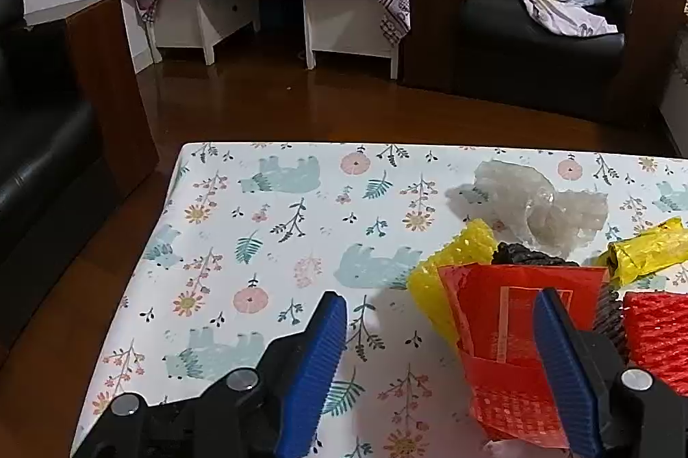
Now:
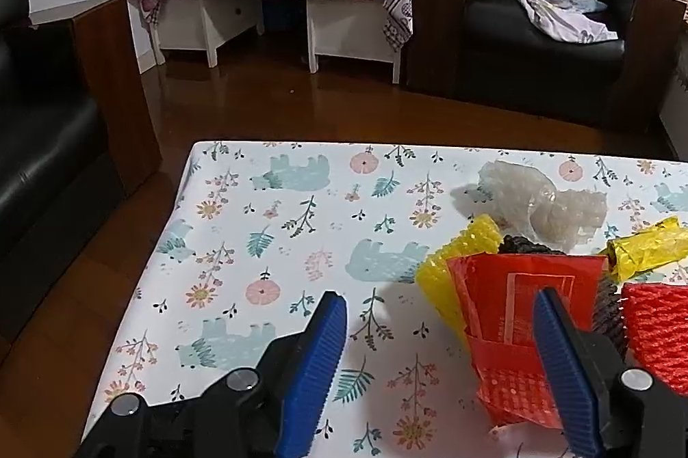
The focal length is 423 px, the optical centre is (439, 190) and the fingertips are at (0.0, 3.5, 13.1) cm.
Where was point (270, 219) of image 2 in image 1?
[258, 223]
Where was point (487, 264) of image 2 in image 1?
[479, 276]
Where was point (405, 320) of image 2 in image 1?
[397, 328]
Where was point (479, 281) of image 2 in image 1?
[471, 294]
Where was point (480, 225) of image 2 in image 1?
[474, 230]
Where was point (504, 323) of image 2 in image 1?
[497, 338]
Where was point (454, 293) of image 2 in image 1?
[446, 303]
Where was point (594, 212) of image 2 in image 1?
[594, 213]
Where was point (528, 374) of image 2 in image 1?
[522, 394]
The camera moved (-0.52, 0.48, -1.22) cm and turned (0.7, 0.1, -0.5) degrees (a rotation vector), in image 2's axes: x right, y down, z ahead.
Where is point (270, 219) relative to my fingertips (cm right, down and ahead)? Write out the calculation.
Same point in image 1: (258, 223)
Lens distortion: too large to triangulate
Depth ≈ 30.4 cm
Right of the camera ≈ -12.9 cm
Down from the camera ≈ 2.2 cm
Offset = (right, down, depth) − fingertips = (-12.9, 2.2, 30.4) − (0.0, 3.5, 13.1) = (-12.9, -1.3, 17.3) cm
Between the fingers? no
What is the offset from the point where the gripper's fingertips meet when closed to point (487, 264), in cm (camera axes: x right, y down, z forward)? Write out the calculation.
Same point in image 1: (479, 276)
Lens distortion: small
Without the rotation = (479, 276) rotated by (-0.7, -0.1, 0.5) degrees = (478, 282)
Parallax in y = 282 − 264 = 18 px
Pixels from centre = 282 − 190 = 92 px
Depth = (focal length × move down − pixels from centre × move ahead) / parallax = (423 × 0.48 − 92 × (-1.22)) / 18 = (203.04 − (-112.24)) / 18 = 315.28 / 18 = 17.5 cm
Right of the camera = (x − centre x) × depth / focal length = (487 − 439) × 17.5 / 423 = 2.0 cm
Down from the camera = (y − centre y) × depth / focal length = (264 − 190) × 17.5 / 423 = 3.1 cm
Offset = (right, down, depth) − fingertips = (2.0, 3.1, 17.5) − (0.0, 3.5, 13.1) = (2.0, -0.4, 4.4) cm
Between the fingers? no
